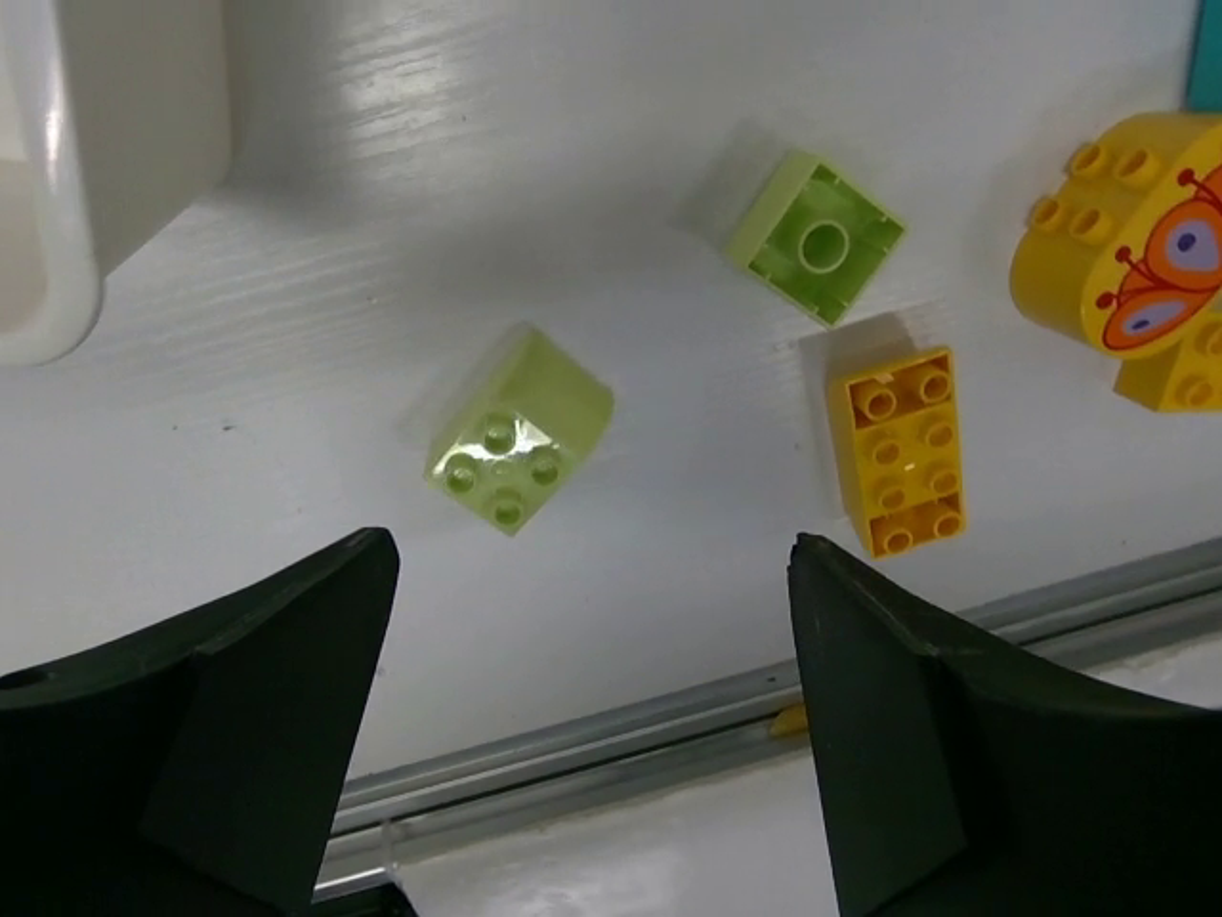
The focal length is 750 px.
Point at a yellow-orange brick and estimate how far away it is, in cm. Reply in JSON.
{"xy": [902, 449], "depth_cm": 21.4}
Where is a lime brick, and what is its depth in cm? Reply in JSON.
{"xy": [520, 430], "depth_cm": 20.0}
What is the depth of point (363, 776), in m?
0.27
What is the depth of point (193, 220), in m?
0.18
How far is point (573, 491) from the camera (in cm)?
23.1
